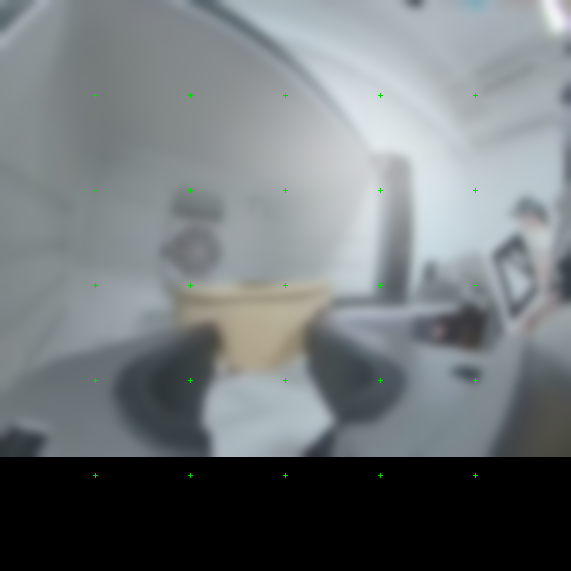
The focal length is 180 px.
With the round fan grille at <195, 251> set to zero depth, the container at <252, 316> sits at -0.162 m.
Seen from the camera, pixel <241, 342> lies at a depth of 0.078 m.
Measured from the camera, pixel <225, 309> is 0.079 m away.
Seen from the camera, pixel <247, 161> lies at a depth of 0.242 m.
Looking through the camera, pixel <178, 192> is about 0.236 m away.
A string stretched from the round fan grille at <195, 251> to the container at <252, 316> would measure 0.202 m.
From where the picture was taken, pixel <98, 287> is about 0.143 m away.
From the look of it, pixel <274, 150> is 0.217 m from the camera.
